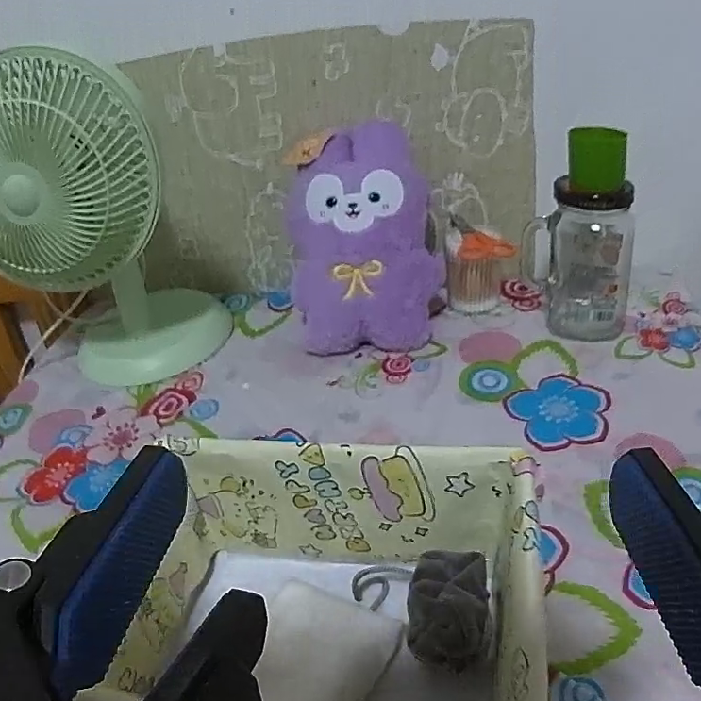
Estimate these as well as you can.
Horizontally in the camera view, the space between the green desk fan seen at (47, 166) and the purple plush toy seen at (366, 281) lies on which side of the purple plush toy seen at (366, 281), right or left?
Left.
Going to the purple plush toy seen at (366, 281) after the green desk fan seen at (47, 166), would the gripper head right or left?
Right.
